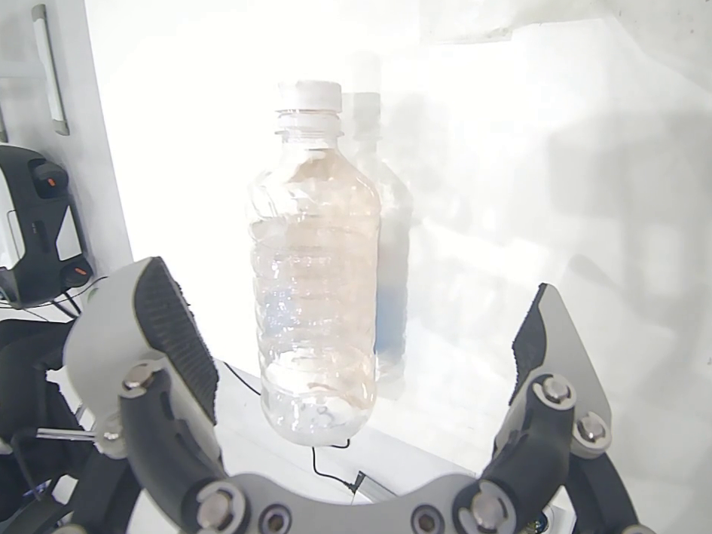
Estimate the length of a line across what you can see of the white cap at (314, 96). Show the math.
Physical span ~ 2.6 cm
Opposite edges: (281, 95), (342, 97)
Apparent span = sqrt((342 - 281)**2 + (97 - 95)**2) = 61 px
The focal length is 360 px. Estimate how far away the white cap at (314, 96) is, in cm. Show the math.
Depth = focal length * physical span / apparent span = 360 * 2.6 / 61 = 15.3 cm
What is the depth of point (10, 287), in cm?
139.4
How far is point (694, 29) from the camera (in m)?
0.111
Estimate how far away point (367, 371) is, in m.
0.195
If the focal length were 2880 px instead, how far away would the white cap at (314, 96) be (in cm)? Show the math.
Depth = focal length * physical span / apparent span = 2880 * 2.6 / 61 = 122.8 cm
